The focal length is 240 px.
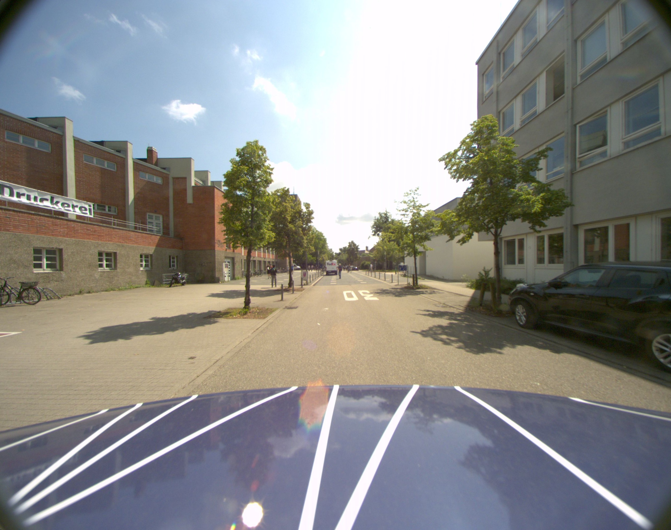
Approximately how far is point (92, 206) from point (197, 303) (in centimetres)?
987

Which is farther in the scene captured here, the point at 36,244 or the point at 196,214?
the point at 196,214

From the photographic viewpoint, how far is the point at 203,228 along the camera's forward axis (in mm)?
21705

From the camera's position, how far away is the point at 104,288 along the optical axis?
1423 cm

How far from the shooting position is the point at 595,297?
417 centimetres

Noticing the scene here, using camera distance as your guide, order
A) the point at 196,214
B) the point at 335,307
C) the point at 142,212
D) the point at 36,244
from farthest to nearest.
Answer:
the point at 196,214 > the point at 142,212 > the point at 36,244 > the point at 335,307

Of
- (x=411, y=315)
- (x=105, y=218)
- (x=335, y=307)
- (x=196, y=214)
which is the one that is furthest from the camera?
(x=196, y=214)

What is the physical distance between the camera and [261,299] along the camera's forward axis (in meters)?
12.2

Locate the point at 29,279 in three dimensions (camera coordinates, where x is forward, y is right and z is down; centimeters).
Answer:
(1078, -1405, 56)

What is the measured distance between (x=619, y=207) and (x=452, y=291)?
7.64 m

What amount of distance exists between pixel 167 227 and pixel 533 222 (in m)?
25.7

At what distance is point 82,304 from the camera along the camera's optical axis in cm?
1040

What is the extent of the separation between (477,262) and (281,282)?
61.0 feet

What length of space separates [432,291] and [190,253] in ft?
68.7

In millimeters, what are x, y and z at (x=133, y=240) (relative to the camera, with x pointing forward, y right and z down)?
(16366, -14096, -1890)

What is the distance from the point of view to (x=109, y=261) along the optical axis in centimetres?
1511

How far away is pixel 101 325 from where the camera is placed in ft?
22.5

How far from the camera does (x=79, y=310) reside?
358 inches

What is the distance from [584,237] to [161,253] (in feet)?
85.8

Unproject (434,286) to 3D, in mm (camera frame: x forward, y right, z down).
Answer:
(17125, 7067, 1396)

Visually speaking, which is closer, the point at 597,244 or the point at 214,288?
the point at 597,244

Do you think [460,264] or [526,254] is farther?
[460,264]

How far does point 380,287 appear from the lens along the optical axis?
694 inches
